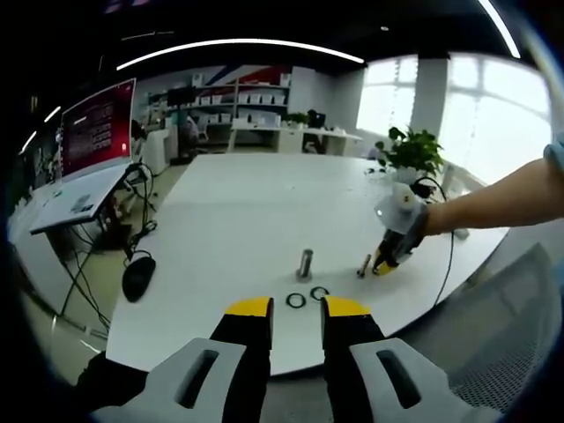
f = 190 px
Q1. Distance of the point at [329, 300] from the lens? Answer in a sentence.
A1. The camera is separated from the point at [329, 300] by 3.8 inches.

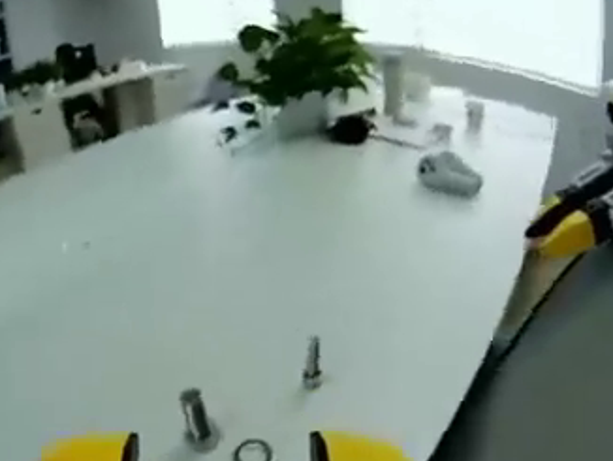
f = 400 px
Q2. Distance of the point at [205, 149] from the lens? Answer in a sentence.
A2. The camera is separated from the point at [205, 149] by 39.8 inches.

